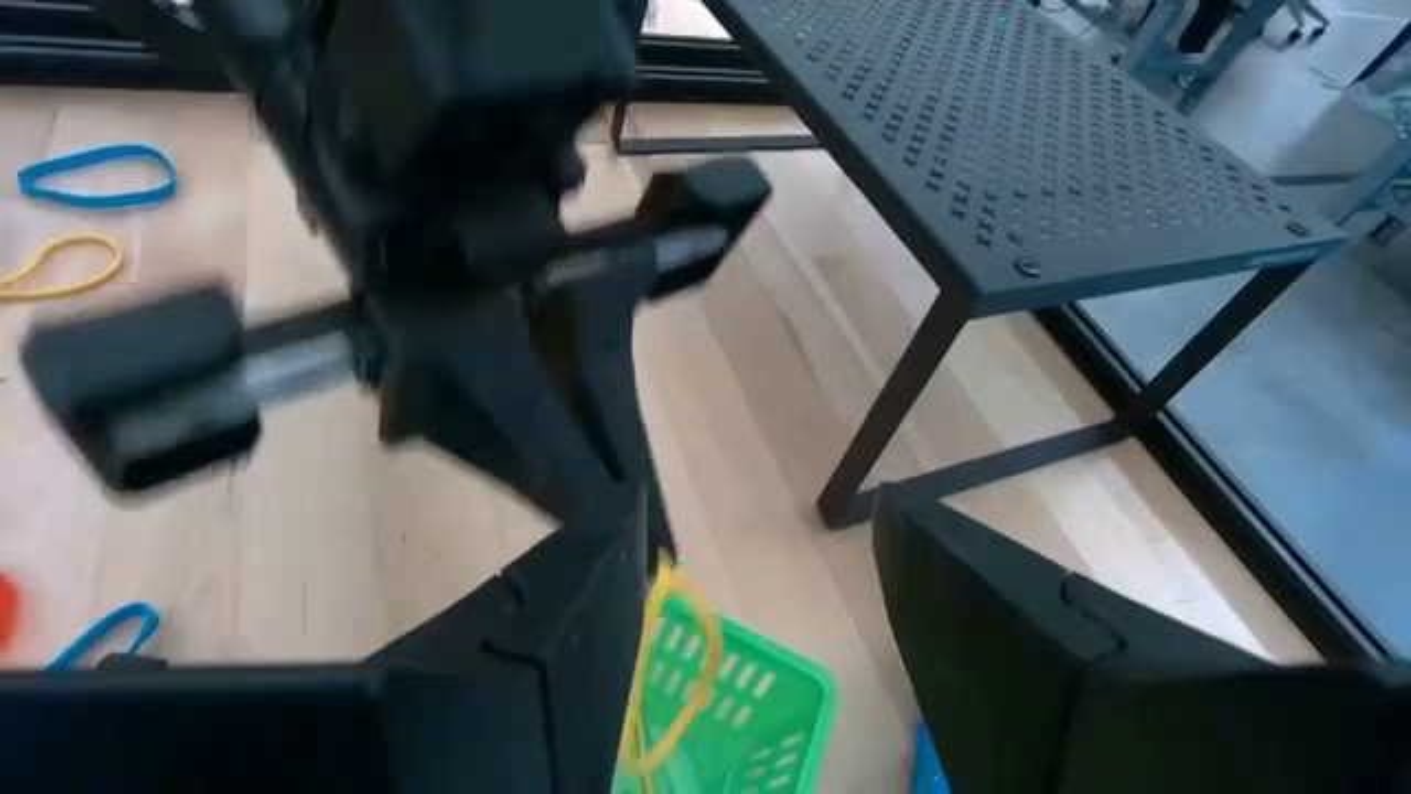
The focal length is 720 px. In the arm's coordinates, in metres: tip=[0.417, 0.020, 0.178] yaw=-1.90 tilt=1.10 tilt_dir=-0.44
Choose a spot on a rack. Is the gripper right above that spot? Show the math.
Rack: at (1037, 133)
Going straight down, the gripper lands: below the image
Error right in the image ≈ 0.151 m
Error up in the image ≈ 0.244 m
Image right, in the arm's axes = (cos(yaw), sin(yaw)) = (cos(-1.90), sin(-1.90)) = (-0.323, -0.946)
Image up, in the arm's axes = (-sin(yaw), cos(yaw)) = (0.946, -0.323)
Move = error right × image right + error up × image up = 0.151 × (-0.323, -0.946) + 0.244 × (0.946, -0.323) = (0.182, -0.222) m
Goal = tip + move = (0.417, 0.020) + (0.182, -0.222) = (0.599, -0.202) m
Length of the move = √(0.182² + (-0.222)²) = 0.287 m
Lined up (within 0.02 m)? 0.287 ≥ 0.02, so no
